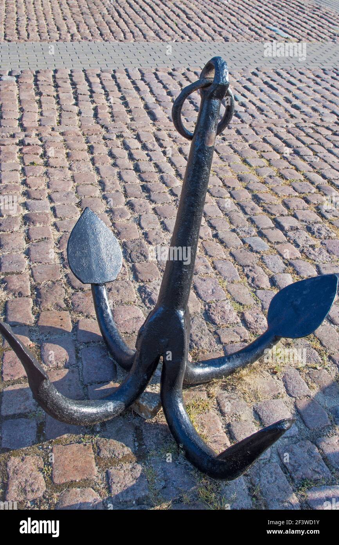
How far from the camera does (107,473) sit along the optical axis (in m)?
2.22

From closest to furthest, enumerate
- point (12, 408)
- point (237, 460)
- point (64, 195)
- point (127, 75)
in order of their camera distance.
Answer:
1. point (237, 460)
2. point (12, 408)
3. point (64, 195)
4. point (127, 75)

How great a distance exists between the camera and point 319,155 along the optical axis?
5031 mm

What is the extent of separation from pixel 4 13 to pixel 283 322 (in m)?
7.44

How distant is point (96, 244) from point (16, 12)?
6.78 meters

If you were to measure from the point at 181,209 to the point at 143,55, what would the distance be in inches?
218

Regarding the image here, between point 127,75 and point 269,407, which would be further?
point 127,75

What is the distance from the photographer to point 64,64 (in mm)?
6410

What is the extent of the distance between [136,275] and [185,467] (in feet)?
4.60

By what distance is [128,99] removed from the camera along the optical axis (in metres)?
5.67

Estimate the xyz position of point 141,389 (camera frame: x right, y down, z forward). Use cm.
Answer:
(-13, 53, 235)

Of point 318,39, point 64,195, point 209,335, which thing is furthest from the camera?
point 318,39

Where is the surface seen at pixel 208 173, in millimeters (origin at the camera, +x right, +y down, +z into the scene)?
(151, -386, 2025)

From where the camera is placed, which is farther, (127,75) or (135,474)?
(127,75)

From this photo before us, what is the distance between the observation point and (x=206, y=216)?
4.04 meters

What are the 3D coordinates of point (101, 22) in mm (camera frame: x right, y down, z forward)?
(-1047, -3819, 7941)

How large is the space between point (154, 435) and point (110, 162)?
2.79 metres

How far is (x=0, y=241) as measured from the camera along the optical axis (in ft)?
11.5

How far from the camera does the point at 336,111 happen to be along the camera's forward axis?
5.93 m

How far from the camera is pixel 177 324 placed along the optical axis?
7.19 feet

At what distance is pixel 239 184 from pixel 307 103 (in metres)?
2.22

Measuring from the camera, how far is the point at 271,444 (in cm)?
184
